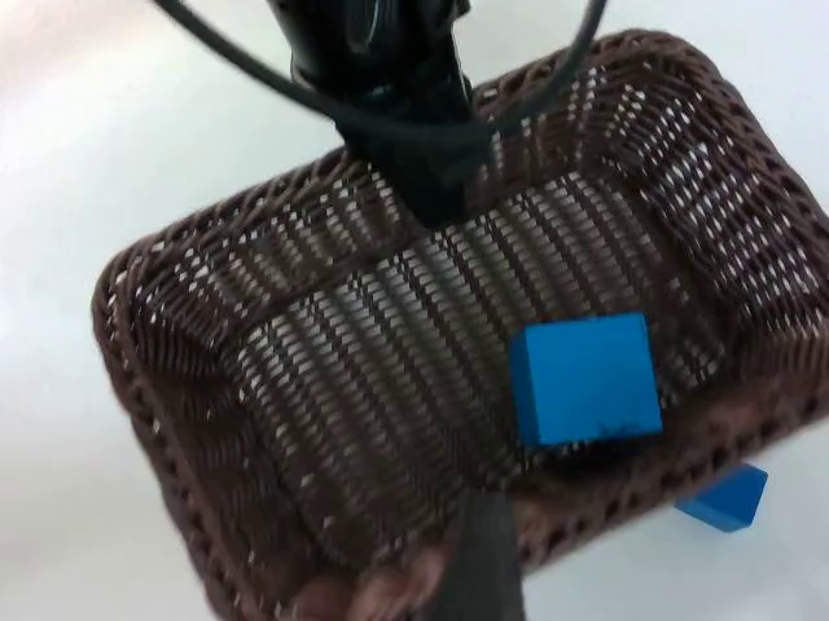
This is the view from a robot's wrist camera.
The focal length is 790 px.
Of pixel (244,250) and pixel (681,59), pixel (681,59) is higher.
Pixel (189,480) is 87 mm above the table.
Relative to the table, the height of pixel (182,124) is 0 mm.
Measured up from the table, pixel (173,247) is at 78 mm.
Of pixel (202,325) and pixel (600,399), pixel (202,325) is lower.
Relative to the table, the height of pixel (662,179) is 29 mm.
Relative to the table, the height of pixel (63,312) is 0 mm.
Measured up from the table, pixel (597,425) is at 68 mm.
